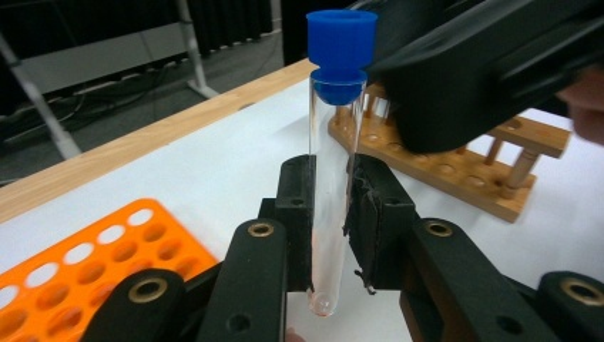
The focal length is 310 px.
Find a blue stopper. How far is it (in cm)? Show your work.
Location: (341, 27)
Edge pixels: (309, 57), (372, 57)
Apparent span = 372 - 309 = 63 px
True span: about 1.2 cm
Distance from the camera = focal length * true span / apparent span = 310 * 1.2 / 63 = 5.9 cm
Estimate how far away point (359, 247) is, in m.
0.087
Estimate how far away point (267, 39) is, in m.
2.533
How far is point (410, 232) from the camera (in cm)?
7.2
